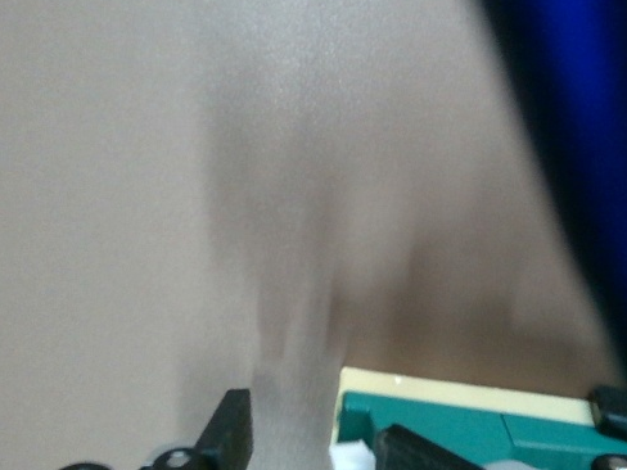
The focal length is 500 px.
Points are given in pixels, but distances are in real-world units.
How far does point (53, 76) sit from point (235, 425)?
12.5 centimetres

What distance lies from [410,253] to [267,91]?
2.77 inches

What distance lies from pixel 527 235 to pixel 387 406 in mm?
72

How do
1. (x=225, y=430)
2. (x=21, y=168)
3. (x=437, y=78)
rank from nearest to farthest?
(x=225, y=430)
(x=437, y=78)
(x=21, y=168)

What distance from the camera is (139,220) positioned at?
0.173 meters

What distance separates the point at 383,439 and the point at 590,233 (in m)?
0.095

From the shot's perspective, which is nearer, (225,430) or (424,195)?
(225,430)

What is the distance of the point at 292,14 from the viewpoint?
15.5cm

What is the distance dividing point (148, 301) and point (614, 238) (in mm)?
160

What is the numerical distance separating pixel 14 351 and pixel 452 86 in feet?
0.593

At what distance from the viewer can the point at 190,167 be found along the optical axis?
16.8cm

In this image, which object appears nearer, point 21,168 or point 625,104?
point 625,104

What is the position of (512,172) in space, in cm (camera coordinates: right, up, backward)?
(6.4, 2.0, -15.7)

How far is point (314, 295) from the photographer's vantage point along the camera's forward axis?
17.2 cm

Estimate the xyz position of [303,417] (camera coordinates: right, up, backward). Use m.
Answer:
(-0.003, -0.067, -0.181)

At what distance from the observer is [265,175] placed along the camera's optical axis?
0.165m

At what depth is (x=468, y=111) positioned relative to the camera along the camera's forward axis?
0.155m

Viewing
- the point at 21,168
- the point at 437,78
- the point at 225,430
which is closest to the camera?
the point at 225,430

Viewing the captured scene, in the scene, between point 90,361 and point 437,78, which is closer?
point 437,78

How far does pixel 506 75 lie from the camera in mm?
151

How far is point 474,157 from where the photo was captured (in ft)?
0.516

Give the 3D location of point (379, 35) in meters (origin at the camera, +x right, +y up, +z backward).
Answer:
(0.021, 0.062, -0.153)

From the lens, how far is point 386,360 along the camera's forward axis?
0.568 ft
